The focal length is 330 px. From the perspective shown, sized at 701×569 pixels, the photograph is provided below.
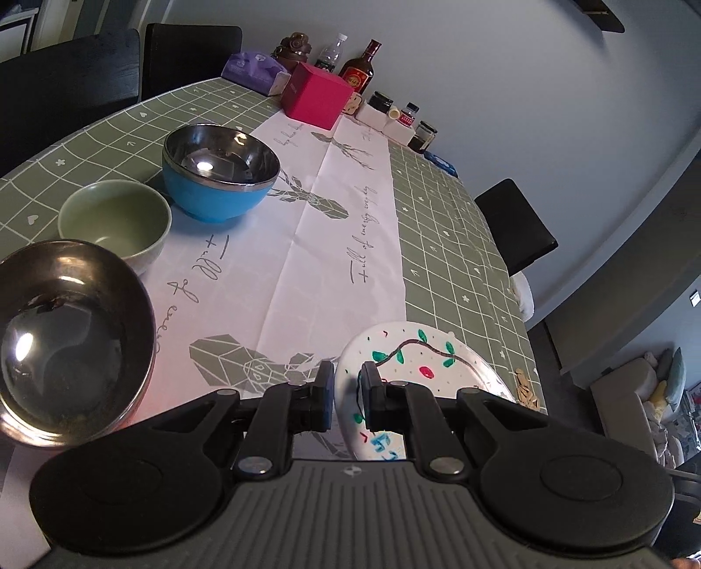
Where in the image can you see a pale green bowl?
[116,223]

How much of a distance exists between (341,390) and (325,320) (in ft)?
0.527

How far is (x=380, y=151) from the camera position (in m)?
0.763

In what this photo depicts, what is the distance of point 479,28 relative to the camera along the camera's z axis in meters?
0.716

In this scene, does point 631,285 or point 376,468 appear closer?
point 376,468

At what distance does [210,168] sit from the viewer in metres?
0.307

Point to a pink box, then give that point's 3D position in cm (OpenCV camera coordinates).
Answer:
(316, 95), at (-7.5, -42.3, 60.9)

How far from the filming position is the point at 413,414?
8.3 centimetres

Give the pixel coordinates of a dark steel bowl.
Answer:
(66,342)

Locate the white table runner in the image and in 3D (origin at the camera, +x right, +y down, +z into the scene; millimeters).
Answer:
(307, 228), at (-53, -78, 391)

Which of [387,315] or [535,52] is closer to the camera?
[387,315]

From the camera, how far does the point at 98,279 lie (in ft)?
0.505

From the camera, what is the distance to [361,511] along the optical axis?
0.159 feet

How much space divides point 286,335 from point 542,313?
1.560 meters

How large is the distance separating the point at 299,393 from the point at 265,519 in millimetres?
58

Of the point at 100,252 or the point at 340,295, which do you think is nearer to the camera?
the point at 100,252

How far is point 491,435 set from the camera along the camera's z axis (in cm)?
6.7

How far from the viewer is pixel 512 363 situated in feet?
1.431

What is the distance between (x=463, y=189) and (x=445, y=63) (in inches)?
16.76

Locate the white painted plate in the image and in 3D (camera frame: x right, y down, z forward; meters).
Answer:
(416, 363), at (0.039, 0.042, 0.189)

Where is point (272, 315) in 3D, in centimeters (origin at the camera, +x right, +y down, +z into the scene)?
(-6.9, 2.0, 28.2)

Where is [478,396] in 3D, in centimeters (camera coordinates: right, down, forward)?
(4.0, 3.2, 9.3)
